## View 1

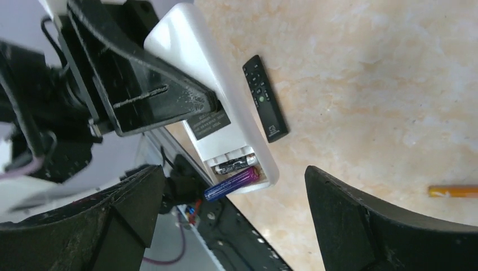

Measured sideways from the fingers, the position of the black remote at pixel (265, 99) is 4.7 centimetres to the right.
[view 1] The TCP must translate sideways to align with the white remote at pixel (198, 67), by 2.2 centimetres to the left.
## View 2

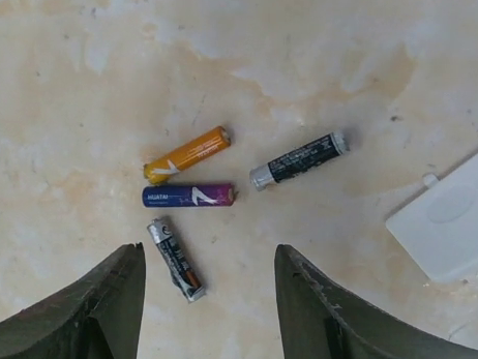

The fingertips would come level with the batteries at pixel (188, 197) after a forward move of 4.8 centimetres.
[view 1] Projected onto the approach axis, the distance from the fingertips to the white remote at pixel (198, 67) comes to 5.3 centimetres.
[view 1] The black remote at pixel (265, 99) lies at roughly 40.1 centimetres from the camera.
